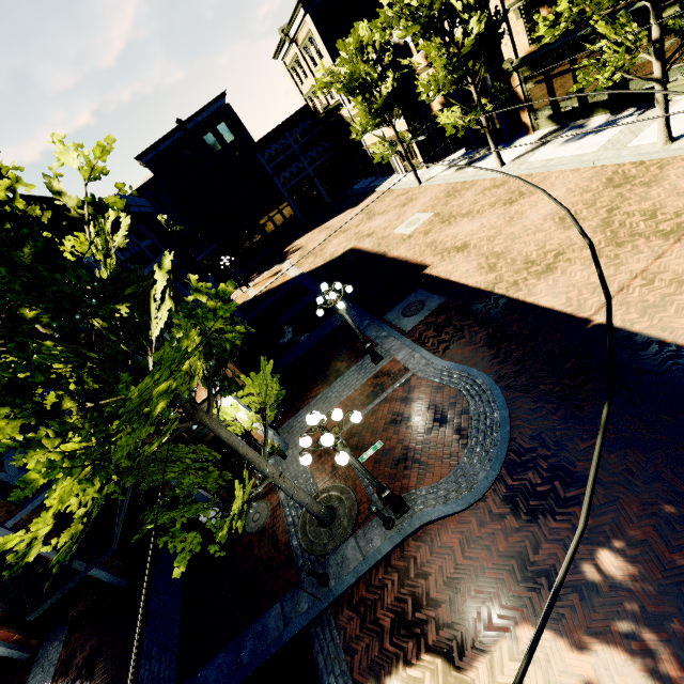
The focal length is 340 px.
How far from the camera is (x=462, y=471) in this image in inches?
314

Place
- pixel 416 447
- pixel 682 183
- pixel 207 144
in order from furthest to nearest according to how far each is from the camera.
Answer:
pixel 207 144 > pixel 682 183 > pixel 416 447

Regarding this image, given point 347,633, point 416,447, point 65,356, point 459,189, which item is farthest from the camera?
point 459,189

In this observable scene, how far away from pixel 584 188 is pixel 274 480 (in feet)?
51.6

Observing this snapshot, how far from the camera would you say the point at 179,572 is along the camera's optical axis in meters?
5.87

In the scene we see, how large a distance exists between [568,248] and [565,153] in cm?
817

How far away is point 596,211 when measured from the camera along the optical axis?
481 inches

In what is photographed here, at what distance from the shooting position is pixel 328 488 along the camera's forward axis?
969 cm

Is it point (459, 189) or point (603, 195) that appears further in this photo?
point (459, 189)

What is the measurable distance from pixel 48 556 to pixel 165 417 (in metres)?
9.47

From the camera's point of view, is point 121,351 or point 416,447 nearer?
point 121,351

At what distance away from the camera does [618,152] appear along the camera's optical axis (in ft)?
45.7

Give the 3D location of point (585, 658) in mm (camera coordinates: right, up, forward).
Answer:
(3535, -4607, 4973)

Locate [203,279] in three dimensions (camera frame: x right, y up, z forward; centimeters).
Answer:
(-979, 442, 2420)

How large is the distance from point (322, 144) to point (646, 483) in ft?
143

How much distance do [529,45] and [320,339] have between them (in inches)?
739

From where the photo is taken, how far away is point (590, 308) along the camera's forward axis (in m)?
9.36

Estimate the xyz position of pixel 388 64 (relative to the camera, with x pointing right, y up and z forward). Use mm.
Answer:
(3328, 19855, 24484)

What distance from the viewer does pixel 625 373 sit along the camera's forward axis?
7.60m

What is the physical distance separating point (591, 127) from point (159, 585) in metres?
26.3

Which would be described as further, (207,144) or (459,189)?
(207,144)

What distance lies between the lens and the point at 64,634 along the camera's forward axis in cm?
1151

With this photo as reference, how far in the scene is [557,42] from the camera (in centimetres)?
1634
